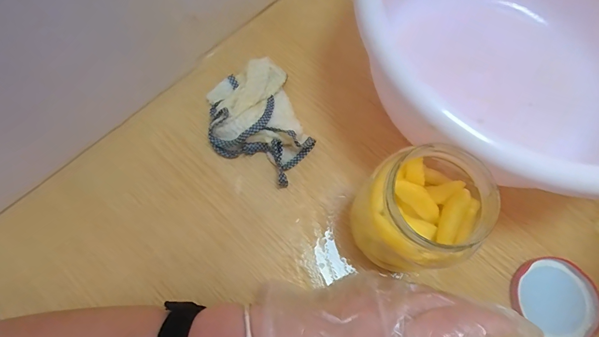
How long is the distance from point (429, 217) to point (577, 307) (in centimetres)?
16.6

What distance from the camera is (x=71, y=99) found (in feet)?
0.887

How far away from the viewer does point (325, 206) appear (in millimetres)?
326

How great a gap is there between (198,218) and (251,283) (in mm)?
76

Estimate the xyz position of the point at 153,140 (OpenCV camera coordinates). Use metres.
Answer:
(-0.144, -0.028, 0.338)

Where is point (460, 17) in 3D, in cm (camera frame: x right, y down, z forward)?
(16.7, -15.7, 35.6)

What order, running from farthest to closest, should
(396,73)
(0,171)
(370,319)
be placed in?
(396,73), (0,171), (370,319)

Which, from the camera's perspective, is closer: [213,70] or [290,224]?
[290,224]

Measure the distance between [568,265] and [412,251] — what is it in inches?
7.16

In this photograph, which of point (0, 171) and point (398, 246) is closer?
point (398, 246)

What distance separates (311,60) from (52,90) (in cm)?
23.9

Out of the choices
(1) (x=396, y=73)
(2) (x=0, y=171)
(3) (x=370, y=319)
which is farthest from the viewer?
(1) (x=396, y=73)

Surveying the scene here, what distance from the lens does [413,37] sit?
1.170 ft

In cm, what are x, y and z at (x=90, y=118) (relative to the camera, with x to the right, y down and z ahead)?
(-18.7, -4.5, 30.8)

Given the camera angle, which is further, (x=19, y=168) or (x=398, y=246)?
(x=19, y=168)

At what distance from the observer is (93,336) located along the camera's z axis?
0.777 feet

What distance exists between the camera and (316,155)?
341 mm

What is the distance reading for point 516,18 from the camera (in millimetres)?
356

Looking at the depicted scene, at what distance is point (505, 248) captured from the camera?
0.310 m

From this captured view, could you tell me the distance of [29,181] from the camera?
32.3cm

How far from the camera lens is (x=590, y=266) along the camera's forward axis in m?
0.314

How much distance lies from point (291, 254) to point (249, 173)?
3.42 inches

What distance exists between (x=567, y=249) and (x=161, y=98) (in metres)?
0.418
